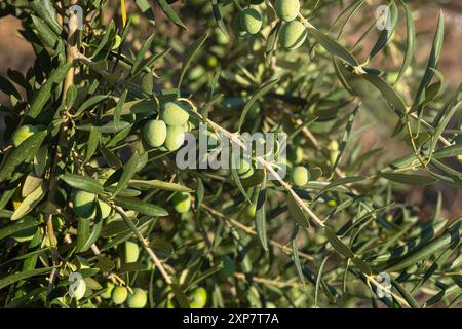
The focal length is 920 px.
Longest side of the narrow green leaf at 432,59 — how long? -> 2.5 inches
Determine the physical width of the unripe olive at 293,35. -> 0.6 inches
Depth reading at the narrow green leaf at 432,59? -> 24.2 inches
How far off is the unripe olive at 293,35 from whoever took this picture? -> 22.8 inches
